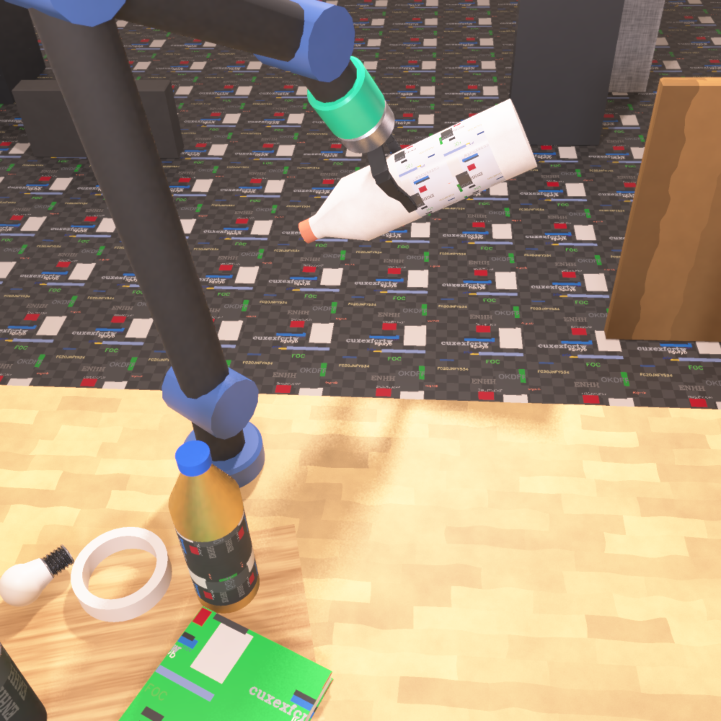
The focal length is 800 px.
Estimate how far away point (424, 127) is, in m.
2.98
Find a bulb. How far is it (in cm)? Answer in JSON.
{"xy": [32, 577], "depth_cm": 81.2}
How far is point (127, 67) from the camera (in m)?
0.60
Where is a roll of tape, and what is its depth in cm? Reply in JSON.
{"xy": [135, 600], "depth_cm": 80.0}
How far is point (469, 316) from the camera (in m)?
2.17
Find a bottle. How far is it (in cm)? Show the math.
Position in the image: (213, 531)
Edges: (177, 535), (246, 518)
Span in pixels = √((246 - 177)² + (535 - 518)²) = 71 px
Real span ≈ 6.4 cm
Depth = focal length × real span / span in pixels = 800 × 6.4 / 71 = 72.1 cm
